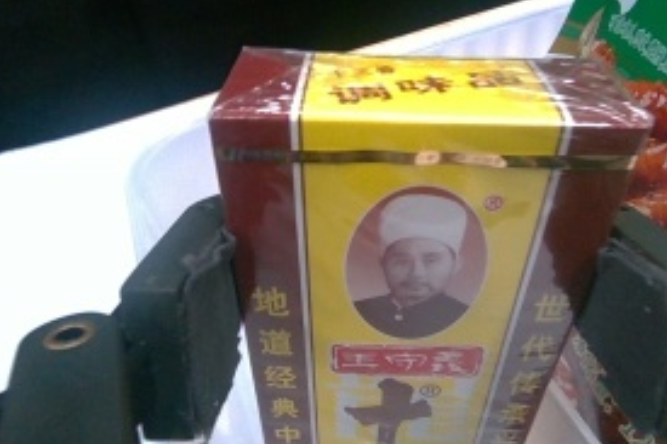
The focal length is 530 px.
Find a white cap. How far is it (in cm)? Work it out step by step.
Position in the image: (420, 217)
Edges: (382, 220), (464, 225)
Apparent size = sqrt((464 - 382)^2 + (225 - 220)^2) = 82 px
Real size ≈ 1.1 cm
Distance = focal length * real size / apparent size = 530 * 1.1 / 82 = 7.1 cm
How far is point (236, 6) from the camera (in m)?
1.109
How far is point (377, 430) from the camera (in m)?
0.097
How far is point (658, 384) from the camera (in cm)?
7.0
